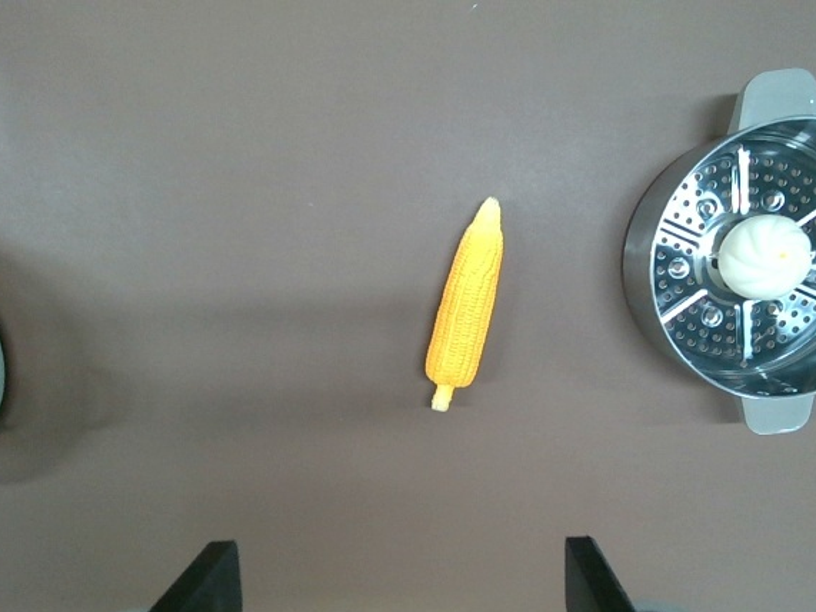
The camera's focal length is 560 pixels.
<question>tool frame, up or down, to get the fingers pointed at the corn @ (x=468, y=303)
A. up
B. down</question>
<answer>A. up</answer>
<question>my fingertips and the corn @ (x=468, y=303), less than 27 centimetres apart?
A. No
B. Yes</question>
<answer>A. No</answer>
